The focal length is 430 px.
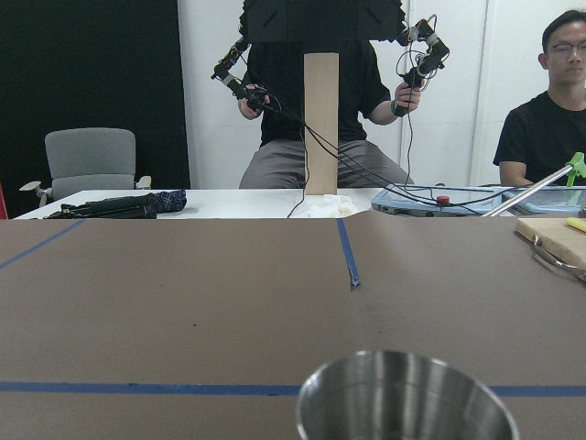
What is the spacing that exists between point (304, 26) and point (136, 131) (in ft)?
4.827

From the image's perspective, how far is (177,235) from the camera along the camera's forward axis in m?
0.596

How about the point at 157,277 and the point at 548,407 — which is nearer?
the point at 548,407

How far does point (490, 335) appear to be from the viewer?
0.340 meters

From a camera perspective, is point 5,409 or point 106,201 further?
point 106,201

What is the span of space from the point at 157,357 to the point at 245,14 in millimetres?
1060

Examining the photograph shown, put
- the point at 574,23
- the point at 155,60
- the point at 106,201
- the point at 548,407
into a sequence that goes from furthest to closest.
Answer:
the point at 155,60 → the point at 574,23 → the point at 106,201 → the point at 548,407

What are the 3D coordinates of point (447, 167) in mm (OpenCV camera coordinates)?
(917, -328, 2540)

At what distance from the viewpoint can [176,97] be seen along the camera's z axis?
7.543 ft

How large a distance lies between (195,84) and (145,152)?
0.472 meters

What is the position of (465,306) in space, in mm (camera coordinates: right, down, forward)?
(156, 76, 385)

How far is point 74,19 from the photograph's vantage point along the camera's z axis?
84.84 inches

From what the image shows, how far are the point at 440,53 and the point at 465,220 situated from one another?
64.2 centimetres

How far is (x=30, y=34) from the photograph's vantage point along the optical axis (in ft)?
7.055

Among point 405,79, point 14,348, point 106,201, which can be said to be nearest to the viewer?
point 14,348

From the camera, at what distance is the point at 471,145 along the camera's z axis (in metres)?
2.498

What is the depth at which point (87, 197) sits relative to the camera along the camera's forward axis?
4.146 ft

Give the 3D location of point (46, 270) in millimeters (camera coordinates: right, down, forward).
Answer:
(-280, 55, 481)

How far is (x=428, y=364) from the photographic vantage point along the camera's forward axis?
116 mm

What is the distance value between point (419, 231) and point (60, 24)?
7.563 ft

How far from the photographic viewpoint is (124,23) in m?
2.183

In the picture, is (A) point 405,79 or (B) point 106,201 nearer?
(B) point 106,201

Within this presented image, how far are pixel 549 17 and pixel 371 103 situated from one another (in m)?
1.435
